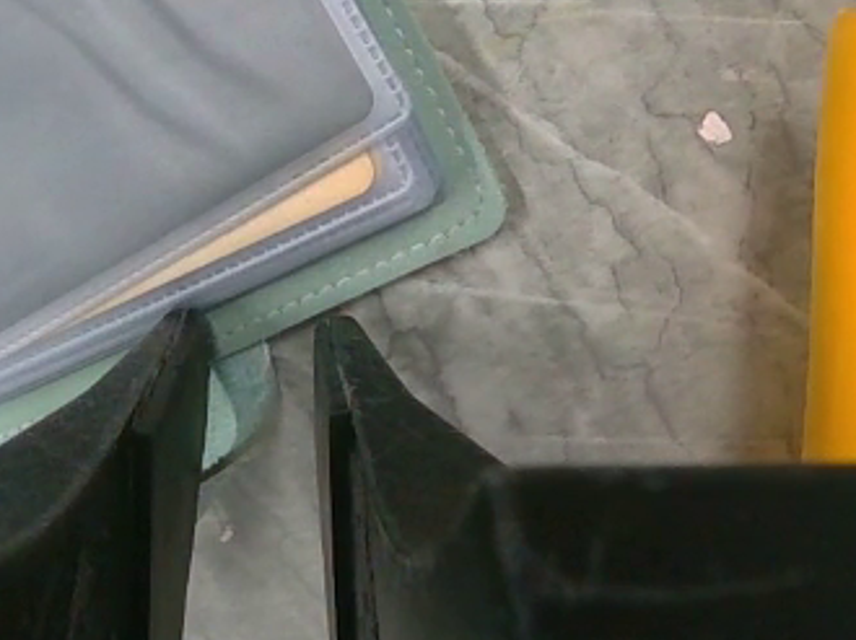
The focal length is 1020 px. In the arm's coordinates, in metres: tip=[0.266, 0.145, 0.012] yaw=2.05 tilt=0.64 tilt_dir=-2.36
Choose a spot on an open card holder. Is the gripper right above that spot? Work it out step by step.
Open card holder: pixel (455, 195)
Going straight down, the gripper lands at: (276, 322)
Error right in the image ≈ 0.024 m
Error up in the image ≈ 0.020 m
Image right, in the arm's axes = (cos(yaw), sin(yaw)) = (cos(2.05), sin(2.05)) = (-0.461, 0.887)
Image up, in the arm's axes = (-sin(yaw), cos(yaw)) = (-0.887, -0.461)
Move = error right * image right + error up * image up = 0.024 * (-0.461, 0.887) + 0.020 * (-0.887, -0.461) = (-0.029, 0.012) m
New position = tip + move = (0.266, 0.145) + (-0.029, 0.012) = (0.237, 0.157) m
Length of the move = sqrt((-0.029)^2 + 0.012^2) = 0.031 m
Lined up (within 0.02 m)? 0.031 >= 0.02, so no
